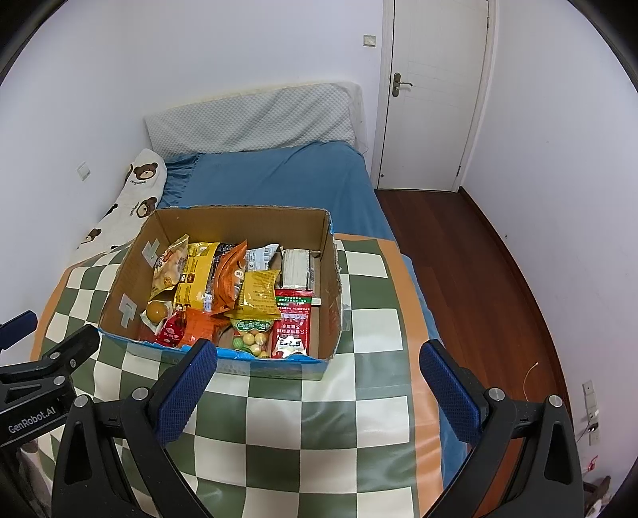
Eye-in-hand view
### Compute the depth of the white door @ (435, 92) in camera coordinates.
approx. 1282 mm

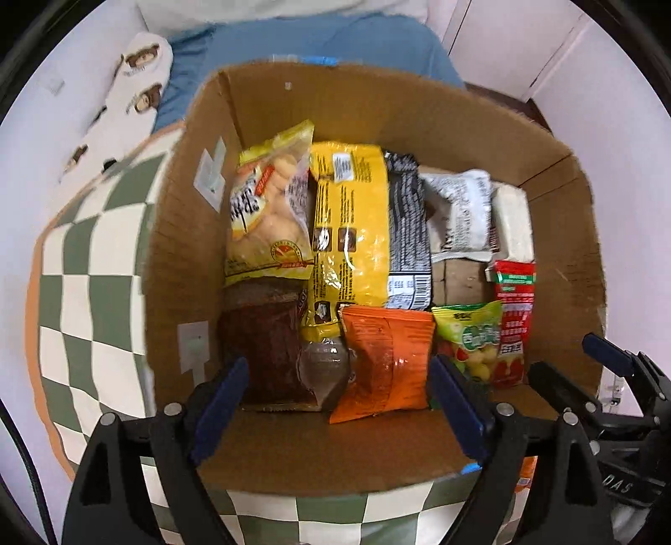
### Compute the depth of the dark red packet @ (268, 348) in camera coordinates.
approx. 176 mm

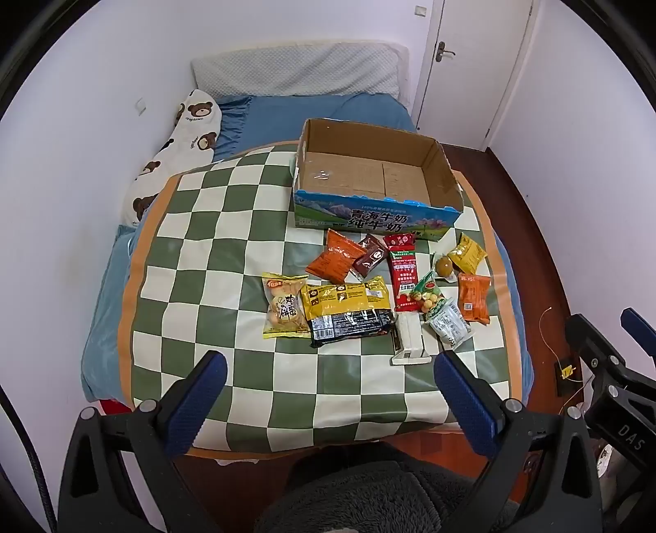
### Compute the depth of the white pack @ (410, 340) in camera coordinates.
approx. 485 mm

